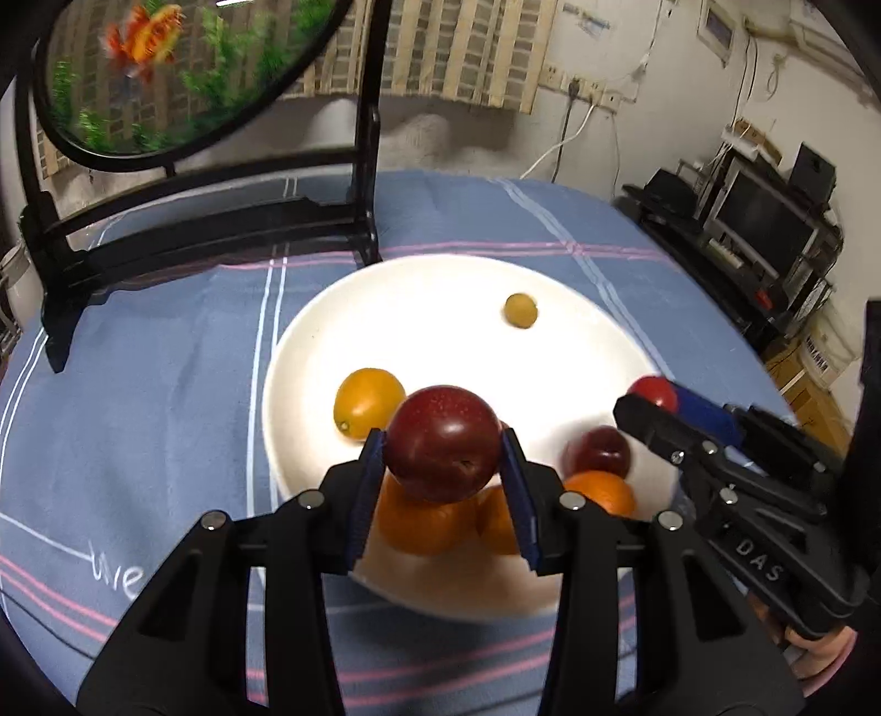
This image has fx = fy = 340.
Q1. In standard pixel coordinates, does the yellow-orange fruit at (x=368, y=401) have a larger x-coordinate than the small olive-yellow fruit at (x=521, y=310)?
A1. No.

Q2. To crop the small olive-yellow fruit at (x=521, y=310) out of the photo while keeping the dark red plum, which edge should you trim from: bottom or top?
A2. Top.

Q3. If the dark red plum were put where the small olive-yellow fruit at (x=521, y=310) is and the small olive-yellow fruit at (x=521, y=310) where the dark red plum is, would the small olive-yellow fruit at (x=521, y=310) be moving away from the camera?
A3. No.

Q4. Which horizontal direction in the camera image points from the small olive-yellow fruit at (x=521, y=310) toward the yellow-orange fruit at (x=368, y=401): right or left?
A4. Left.

